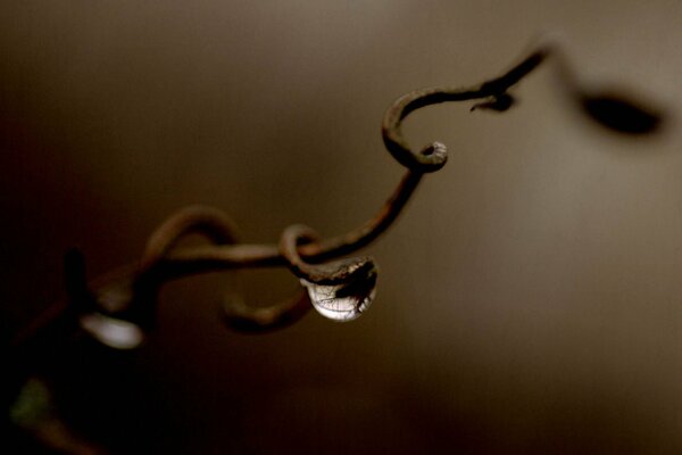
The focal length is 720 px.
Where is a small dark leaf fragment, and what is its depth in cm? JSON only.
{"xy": [621, 114], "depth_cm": 4.9}
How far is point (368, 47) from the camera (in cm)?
6.7
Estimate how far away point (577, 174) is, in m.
0.068
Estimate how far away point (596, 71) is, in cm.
6.2
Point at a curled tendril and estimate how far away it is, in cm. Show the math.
Pixel: (304, 240)
Opposite edges: (31, 331), (626, 99)
Apparent size = sqrt((626 - 31)^2 + (331 - 99)^2) = 639 px
True size: about 3.5 cm
Depth = focal length * true size / apparent size = 720 * 3.5 / 639 = 3.9 cm
